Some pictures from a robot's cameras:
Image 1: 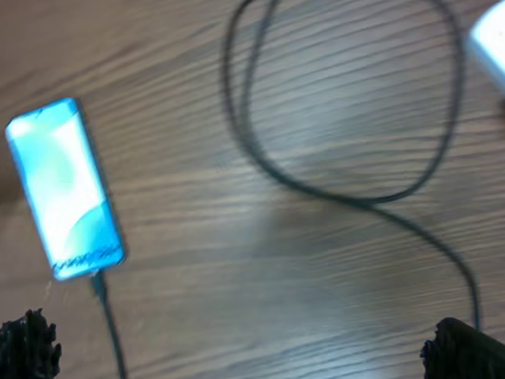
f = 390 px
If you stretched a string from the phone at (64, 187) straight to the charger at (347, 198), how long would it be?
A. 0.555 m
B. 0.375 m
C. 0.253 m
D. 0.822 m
C. 0.253 m
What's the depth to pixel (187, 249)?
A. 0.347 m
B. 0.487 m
A. 0.347 m
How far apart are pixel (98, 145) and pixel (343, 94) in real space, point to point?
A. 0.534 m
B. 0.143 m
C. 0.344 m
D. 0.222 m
D. 0.222 m
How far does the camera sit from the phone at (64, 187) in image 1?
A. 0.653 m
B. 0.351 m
B. 0.351 m
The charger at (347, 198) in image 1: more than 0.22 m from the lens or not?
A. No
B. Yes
B. Yes
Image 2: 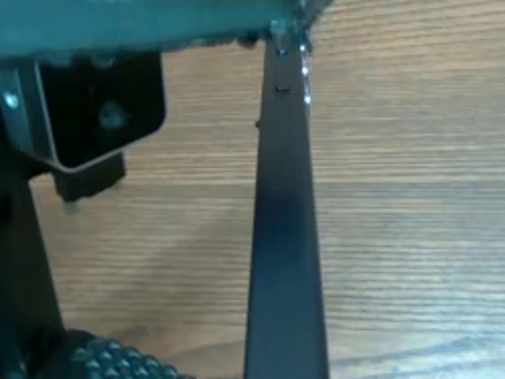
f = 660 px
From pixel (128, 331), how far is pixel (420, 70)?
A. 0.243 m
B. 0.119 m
A. 0.243 m
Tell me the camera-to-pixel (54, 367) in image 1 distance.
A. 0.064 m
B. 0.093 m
B. 0.093 m
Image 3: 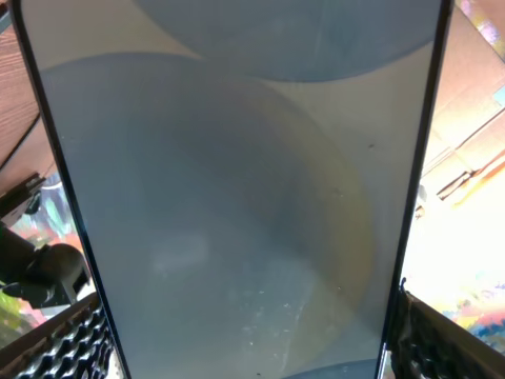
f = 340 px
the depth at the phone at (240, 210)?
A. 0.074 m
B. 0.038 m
A. 0.074 m
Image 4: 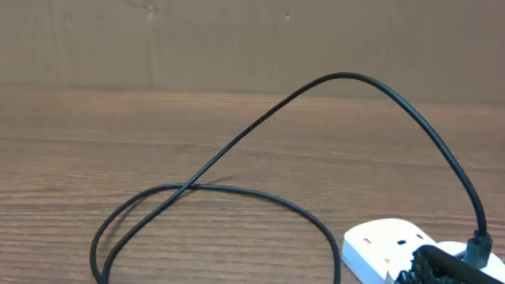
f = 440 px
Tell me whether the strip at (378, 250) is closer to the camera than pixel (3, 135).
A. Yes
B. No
A. Yes
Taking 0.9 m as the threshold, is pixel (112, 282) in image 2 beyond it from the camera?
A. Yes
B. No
B. No
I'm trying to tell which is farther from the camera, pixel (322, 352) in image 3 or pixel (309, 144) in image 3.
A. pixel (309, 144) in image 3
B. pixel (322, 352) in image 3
B. pixel (322, 352) in image 3
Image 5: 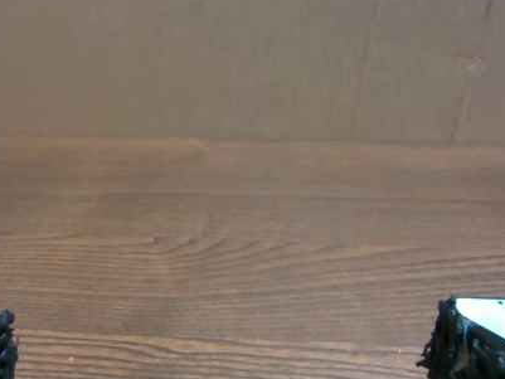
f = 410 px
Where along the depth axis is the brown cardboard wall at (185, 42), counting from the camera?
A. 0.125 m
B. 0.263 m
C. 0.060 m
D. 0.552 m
D. 0.552 m
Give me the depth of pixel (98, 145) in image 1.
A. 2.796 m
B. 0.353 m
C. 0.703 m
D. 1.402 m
B. 0.353 m
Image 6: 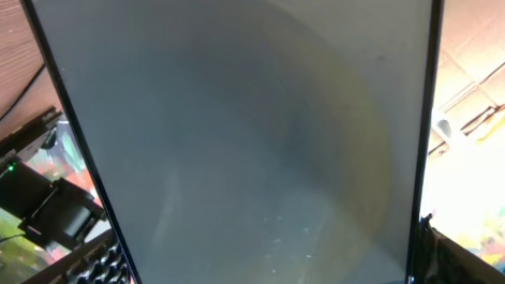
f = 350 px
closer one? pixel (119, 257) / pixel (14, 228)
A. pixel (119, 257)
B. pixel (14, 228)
A. pixel (119, 257)
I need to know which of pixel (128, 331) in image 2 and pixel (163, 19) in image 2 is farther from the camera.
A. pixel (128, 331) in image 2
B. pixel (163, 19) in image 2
A. pixel (128, 331) in image 2
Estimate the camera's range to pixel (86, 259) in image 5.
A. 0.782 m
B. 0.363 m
B. 0.363 m
